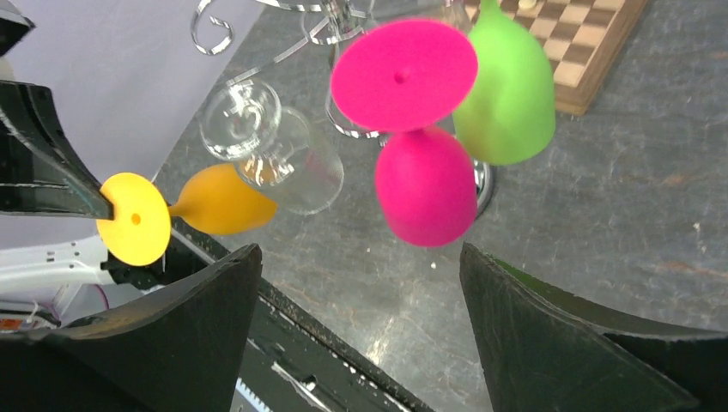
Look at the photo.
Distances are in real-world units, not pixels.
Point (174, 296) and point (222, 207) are 27.8 centimeters apart.
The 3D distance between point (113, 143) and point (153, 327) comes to 86.7 centimeters.
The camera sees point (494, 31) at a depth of 24.1 centimeters.
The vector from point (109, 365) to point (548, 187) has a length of 49.6 centimeters.
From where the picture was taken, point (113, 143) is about 77.6 centimeters away.
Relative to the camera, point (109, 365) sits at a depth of 6.1 centimeters.
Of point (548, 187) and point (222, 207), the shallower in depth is point (222, 207).
